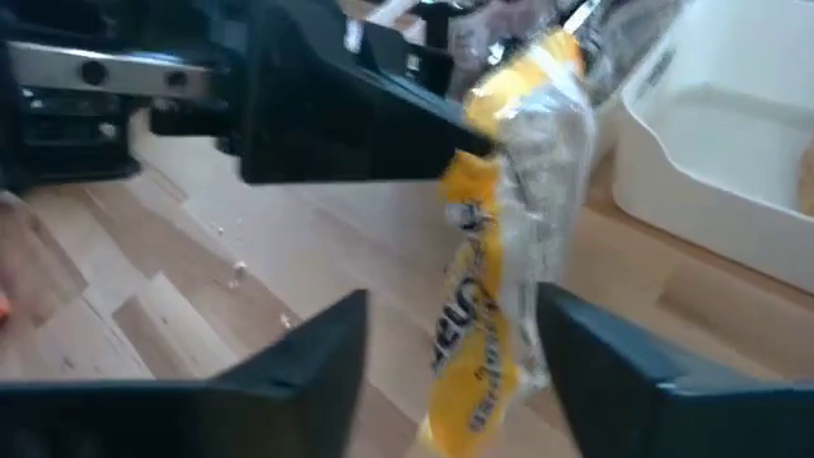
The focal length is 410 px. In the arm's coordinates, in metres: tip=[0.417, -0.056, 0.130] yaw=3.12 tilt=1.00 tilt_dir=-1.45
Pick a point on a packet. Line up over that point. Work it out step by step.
Packet: at (509, 255)
Spot straight below the gripper: (462, 327)
Error right in the image ≈ 0.017 m
Error up in the image ≈ 0.013 m
Image right, in the arm's axes = (cos(yaw), sin(yaw)) = (cos(3.12), sin(3.12)) = (-1.000, 0.022)
Image up, in the arm's axes = (-sin(yaw), cos(yaw)) = (-0.022, -1.000)
Move = error right × image right + error up × image up = 0.017 × (-1.000, 0.022) + 0.013 × (-0.022, -1.000) = (-0.017, -0.013) m
New position = tip + move = (0.417, -0.056) + (-0.017, -0.013) = (0.400, -0.069) m
Distance to move = √((-0.017)² + (-0.013)²) = 0.021 m
Lined up already (within 0.02 m)? 0.021 ≥ 0.02, so no
